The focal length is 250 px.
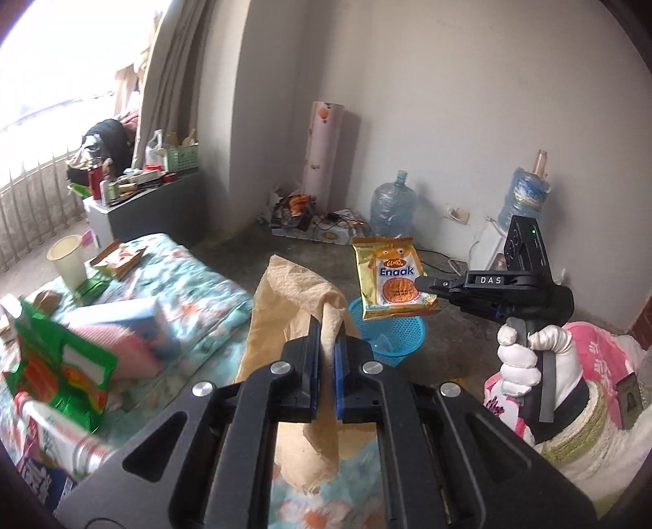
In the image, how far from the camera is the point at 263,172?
4.879 ft

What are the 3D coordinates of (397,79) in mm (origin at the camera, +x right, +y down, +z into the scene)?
(420, -1080, 1173)

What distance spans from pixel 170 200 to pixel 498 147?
5.954 feet

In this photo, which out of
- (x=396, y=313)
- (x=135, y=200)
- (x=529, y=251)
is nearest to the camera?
(x=529, y=251)

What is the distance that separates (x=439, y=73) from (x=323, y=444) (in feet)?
5.432

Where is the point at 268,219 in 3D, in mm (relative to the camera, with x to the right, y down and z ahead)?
(-376, -254, 1551)

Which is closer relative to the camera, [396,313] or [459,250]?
[396,313]

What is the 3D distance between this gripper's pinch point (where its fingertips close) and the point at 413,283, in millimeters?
192

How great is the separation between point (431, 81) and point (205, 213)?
5.042 ft

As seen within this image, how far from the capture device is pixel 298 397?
70mm

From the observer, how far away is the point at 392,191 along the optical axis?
1342mm

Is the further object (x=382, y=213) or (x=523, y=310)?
(x=382, y=213)

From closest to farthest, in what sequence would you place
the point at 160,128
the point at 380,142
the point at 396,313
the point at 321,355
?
the point at 321,355 → the point at 396,313 → the point at 160,128 → the point at 380,142

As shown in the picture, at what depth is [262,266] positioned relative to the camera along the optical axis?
1.226 meters

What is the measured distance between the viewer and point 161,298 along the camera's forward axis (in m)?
0.308

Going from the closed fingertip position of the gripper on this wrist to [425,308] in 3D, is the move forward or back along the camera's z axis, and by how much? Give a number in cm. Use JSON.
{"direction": "forward", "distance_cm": 14.5}

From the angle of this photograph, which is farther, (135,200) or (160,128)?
(160,128)

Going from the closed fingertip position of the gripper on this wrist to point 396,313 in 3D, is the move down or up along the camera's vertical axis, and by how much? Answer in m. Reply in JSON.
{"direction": "down", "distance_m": 0.028}

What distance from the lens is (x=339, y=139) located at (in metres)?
1.506

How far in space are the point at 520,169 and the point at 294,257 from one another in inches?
54.90

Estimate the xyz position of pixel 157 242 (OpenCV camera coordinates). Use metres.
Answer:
(-0.350, -0.034, 0.432)

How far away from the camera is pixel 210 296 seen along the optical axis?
1.105 ft

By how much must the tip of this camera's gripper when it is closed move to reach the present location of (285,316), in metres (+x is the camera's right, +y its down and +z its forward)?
(-0.024, -0.001, 0.011)

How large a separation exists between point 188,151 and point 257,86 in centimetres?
51.6

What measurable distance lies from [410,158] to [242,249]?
3.716 ft

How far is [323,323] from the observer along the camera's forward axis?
0.108 metres

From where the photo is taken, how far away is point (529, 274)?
17.4 cm
